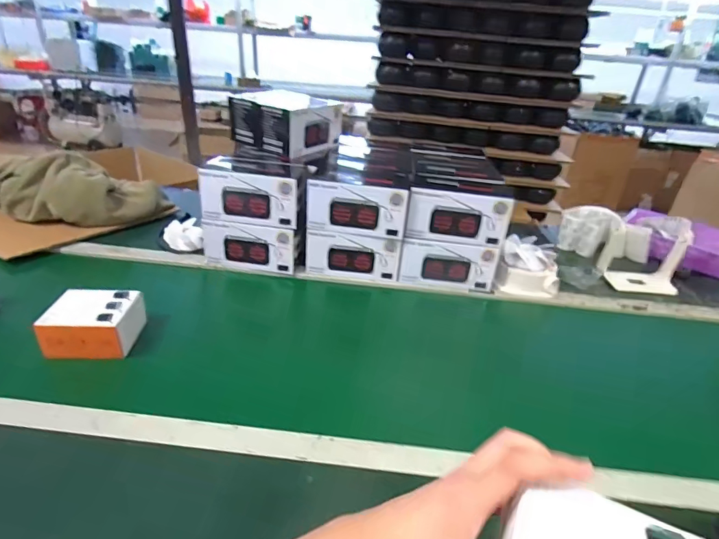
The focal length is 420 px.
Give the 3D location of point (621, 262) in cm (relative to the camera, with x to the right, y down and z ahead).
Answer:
(64.0, -1.8, 102.5)

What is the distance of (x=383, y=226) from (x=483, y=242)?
0.20 metres

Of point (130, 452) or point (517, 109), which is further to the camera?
point (517, 109)

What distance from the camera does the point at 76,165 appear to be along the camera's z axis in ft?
3.09

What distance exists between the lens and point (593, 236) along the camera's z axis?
3.335 ft

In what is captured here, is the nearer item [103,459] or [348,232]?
[103,459]

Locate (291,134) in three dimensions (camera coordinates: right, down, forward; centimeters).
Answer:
(-14.3, -28.2, 87.6)

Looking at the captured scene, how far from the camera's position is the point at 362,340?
99.0cm

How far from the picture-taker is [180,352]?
0.95 metres

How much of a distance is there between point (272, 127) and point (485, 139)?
103.4 cm

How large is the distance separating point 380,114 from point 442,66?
0.915ft

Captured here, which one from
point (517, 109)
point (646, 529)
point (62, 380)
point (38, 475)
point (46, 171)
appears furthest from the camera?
point (517, 109)

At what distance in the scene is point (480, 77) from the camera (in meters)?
1.54

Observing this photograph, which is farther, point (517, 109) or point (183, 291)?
point (517, 109)

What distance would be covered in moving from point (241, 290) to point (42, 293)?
388mm

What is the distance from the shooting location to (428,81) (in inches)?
61.72

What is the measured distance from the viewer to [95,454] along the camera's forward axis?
1.637 ft

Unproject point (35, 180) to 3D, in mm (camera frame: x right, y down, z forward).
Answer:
(-701, -194, 907)

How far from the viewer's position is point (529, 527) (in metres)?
0.28

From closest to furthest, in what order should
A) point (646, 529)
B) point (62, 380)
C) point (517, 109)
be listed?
point (646, 529)
point (62, 380)
point (517, 109)

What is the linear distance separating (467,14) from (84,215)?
1392 millimetres

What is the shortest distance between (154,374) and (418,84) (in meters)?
1.32

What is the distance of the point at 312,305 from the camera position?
2.988ft
